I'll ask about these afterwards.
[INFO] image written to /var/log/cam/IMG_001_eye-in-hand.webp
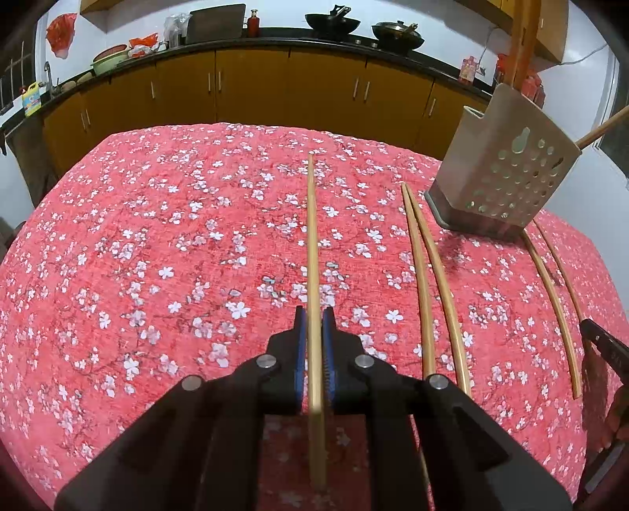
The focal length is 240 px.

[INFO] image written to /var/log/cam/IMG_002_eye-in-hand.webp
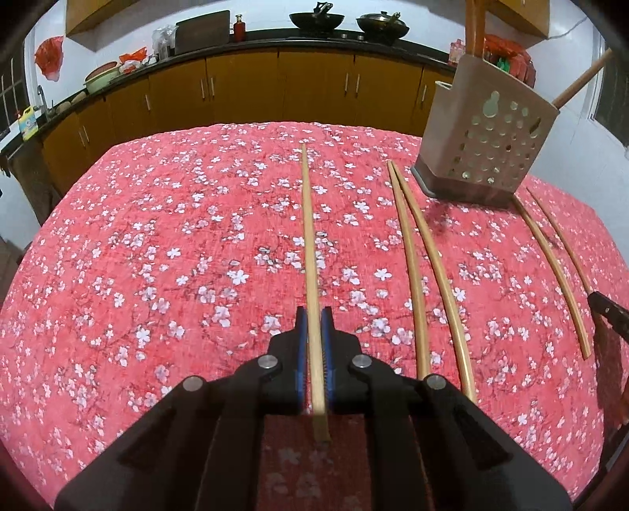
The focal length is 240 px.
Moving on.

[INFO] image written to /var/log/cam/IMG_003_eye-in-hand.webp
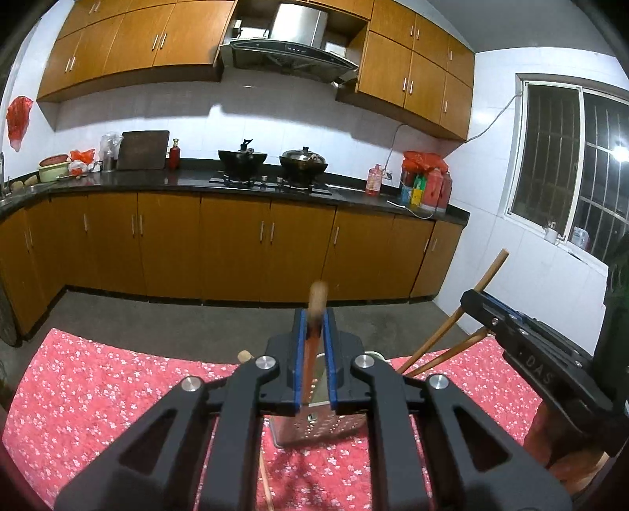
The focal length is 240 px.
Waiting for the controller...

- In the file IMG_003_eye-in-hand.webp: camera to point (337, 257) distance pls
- The camera is separated from point (337, 257) by 59.0 inches.
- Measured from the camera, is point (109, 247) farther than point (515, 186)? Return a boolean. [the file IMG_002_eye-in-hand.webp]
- False
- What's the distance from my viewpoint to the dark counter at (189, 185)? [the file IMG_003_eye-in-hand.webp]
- Along the camera's viewing axis, the dark counter at (189, 185) is 43.1 inches out.
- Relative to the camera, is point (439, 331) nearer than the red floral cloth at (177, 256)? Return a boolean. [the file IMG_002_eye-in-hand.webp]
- True
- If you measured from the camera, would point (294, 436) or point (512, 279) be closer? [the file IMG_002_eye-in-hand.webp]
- Looking at point (294, 436) and point (512, 279), what sits nearer the lens is point (294, 436).
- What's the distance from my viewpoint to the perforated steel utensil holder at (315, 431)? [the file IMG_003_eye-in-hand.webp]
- The camera's distance to the perforated steel utensil holder at (315, 431) comes out to 9.7 inches.
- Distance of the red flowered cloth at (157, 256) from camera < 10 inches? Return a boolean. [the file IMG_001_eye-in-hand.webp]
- True
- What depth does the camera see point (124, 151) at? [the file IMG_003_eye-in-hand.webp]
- Looking through the camera, point (124, 151) is about 48.4 inches away.
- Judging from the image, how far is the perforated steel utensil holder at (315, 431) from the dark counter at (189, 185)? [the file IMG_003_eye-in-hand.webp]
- As the crow flies, the perforated steel utensil holder at (315, 431) to the dark counter at (189, 185) is 47.9 inches.
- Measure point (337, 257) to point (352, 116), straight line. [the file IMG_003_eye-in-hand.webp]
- The distance from point (337, 257) to point (352, 116) is 44.7 inches.
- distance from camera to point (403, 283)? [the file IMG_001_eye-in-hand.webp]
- The camera is separated from point (403, 283) by 6.0 inches.
